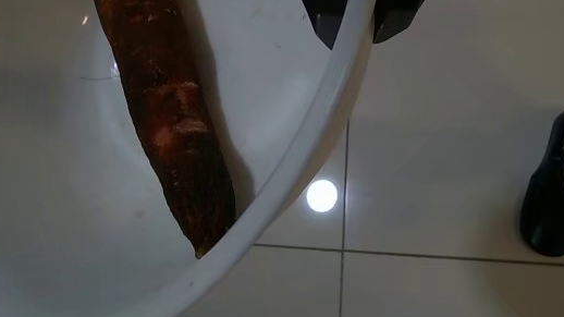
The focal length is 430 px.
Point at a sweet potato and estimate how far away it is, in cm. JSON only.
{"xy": [163, 95], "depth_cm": 12.2}
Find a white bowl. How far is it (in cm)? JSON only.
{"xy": [33, 290], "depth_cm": 12.0}
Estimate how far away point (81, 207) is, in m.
0.146
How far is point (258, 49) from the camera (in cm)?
13.1
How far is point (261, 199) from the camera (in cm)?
7.6
